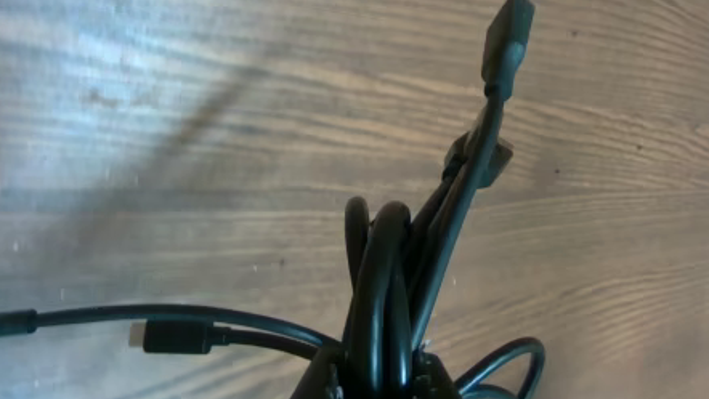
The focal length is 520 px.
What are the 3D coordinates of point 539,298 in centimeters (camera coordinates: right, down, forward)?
(16.1, 8.6, 44.2)

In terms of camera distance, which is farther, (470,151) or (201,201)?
(201,201)

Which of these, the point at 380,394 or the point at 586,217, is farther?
the point at 586,217

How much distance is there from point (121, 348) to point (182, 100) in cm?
12.5

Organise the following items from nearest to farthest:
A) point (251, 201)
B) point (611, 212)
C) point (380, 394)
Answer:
point (380, 394), point (251, 201), point (611, 212)

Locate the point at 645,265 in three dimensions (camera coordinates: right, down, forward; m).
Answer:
(0.311, 0.070, 0.536)

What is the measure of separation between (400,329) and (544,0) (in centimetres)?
38.7

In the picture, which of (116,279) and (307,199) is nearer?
(116,279)

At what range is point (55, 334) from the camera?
246 mm

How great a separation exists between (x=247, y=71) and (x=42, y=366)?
0.556 ft

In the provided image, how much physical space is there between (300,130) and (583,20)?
280mm

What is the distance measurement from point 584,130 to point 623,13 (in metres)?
0.12

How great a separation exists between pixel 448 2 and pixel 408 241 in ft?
0.94

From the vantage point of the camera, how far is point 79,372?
0.831ft

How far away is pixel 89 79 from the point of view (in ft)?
0.78

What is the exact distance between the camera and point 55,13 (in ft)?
0.75

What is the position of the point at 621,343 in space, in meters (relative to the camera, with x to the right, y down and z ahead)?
(0.281, 0.152, 0.530)

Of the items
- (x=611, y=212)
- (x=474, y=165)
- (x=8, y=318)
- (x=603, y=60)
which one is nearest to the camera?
(x=474, y=165)

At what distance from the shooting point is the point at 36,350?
242 millimetres

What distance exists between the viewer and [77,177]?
0.794 ft

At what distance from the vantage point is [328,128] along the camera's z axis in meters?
0.31

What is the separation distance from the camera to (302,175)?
302mm

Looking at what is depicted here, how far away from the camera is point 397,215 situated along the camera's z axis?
102 mm
